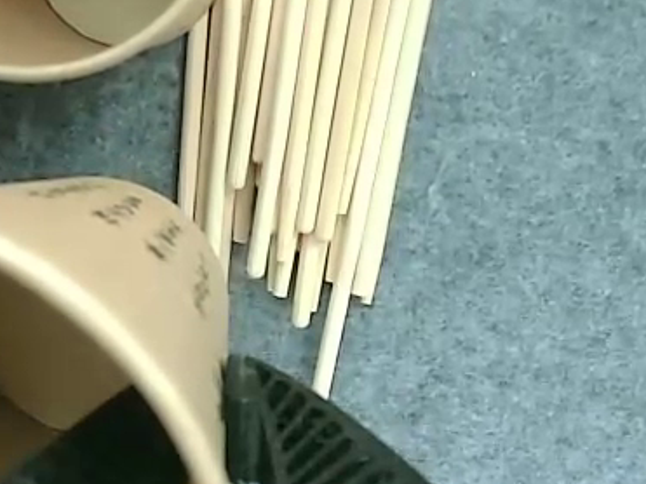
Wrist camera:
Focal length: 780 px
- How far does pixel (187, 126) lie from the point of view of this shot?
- I'd estimate 22.2 cm.
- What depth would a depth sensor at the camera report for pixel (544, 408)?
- Estimated at 25.8 cm.
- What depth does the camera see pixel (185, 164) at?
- Approximately 22.4 cm.
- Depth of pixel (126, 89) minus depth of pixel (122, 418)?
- My estimate is 11.2 cm.
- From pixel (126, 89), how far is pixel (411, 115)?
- Approximately 8.4 cm.
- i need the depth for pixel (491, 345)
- About 25.2 cm.
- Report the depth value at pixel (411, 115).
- The camera is 23.5 cm from pixel (411, 115).
